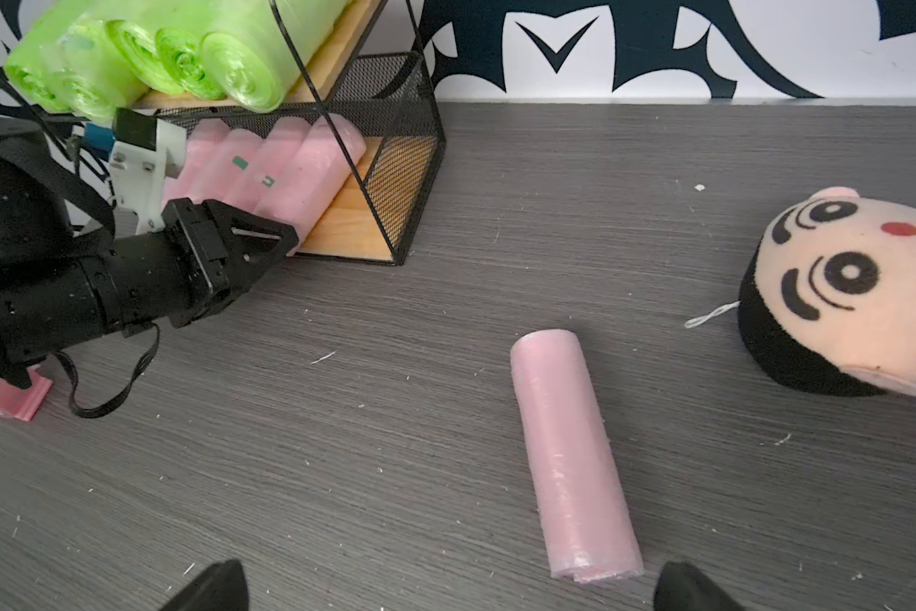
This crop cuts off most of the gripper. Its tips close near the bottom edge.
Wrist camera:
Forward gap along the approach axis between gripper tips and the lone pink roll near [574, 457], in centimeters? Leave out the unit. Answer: 14.2
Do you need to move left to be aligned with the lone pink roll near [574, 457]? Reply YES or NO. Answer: NO.
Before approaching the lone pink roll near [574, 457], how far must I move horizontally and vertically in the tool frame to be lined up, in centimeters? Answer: 6.6 to the right, 9.3 down
